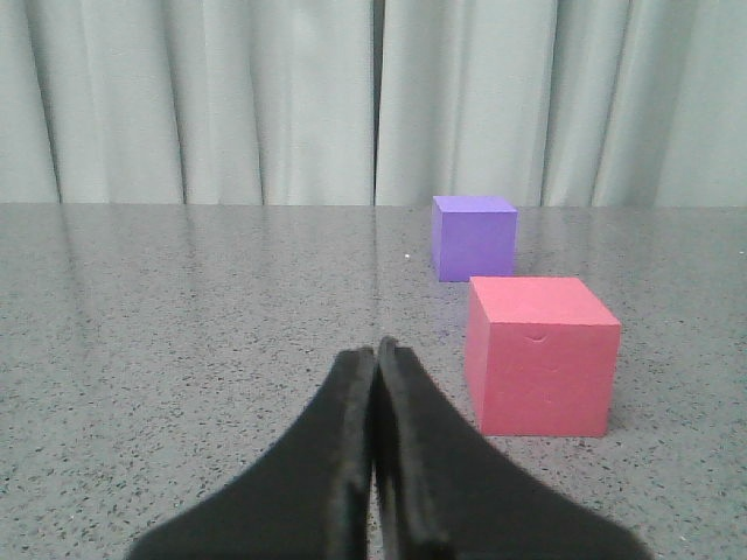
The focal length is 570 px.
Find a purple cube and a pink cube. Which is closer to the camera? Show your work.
Purple cube: at (473, 226), depth ≈ 45.6 cm
Pink cube: at (543, 338), depth ≈ 25.9 cm
Depths: 25.9 < 45.6
Answer: pink cube
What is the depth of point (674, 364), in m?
0.343
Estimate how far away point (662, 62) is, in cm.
67.9
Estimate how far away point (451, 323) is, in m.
0.394
